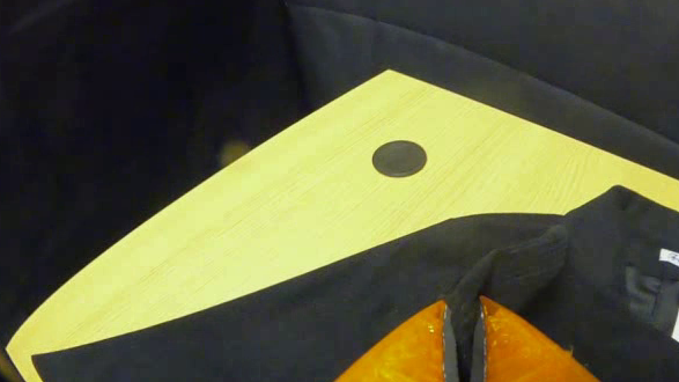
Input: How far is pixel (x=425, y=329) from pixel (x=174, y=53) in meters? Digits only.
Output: 0.732
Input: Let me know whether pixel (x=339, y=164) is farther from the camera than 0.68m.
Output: No.
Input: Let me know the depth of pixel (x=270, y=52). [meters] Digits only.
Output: 0.812
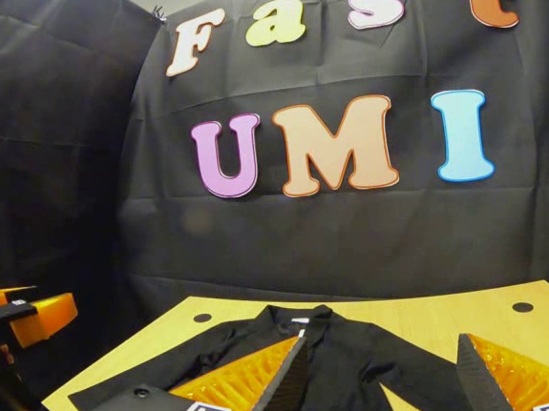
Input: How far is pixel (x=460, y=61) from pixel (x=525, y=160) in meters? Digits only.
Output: 0.395
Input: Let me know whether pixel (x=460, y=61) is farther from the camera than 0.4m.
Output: Yes.
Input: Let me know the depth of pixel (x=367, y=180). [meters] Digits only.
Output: 0.887
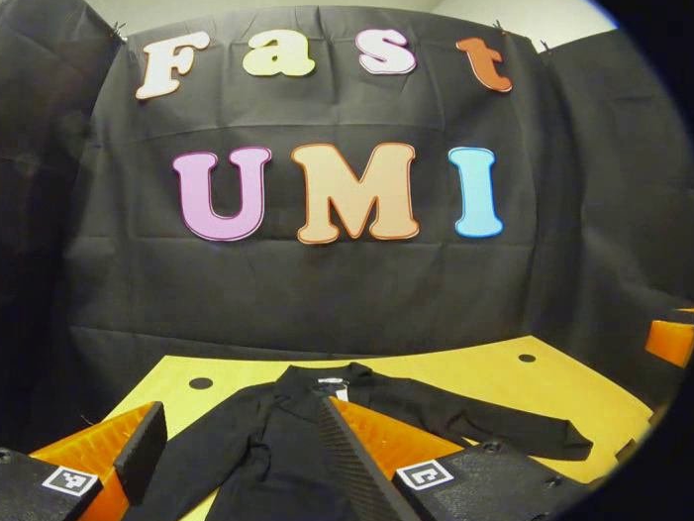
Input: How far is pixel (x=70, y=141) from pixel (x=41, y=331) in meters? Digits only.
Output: 0.677
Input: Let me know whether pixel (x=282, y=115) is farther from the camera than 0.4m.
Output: Yes.
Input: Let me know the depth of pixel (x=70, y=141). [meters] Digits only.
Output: 0.605
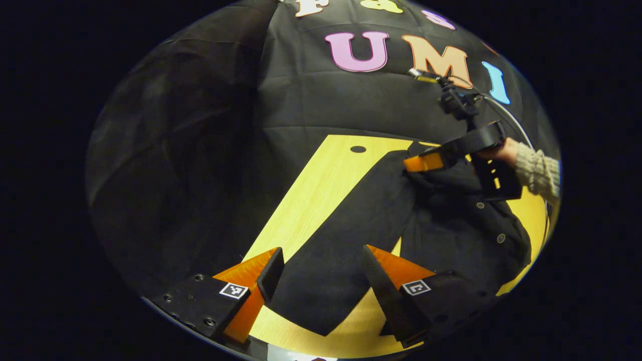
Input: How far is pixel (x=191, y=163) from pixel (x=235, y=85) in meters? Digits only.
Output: 0.411
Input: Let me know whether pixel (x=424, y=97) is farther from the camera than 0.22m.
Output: Yes.
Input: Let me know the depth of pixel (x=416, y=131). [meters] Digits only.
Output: 0.613
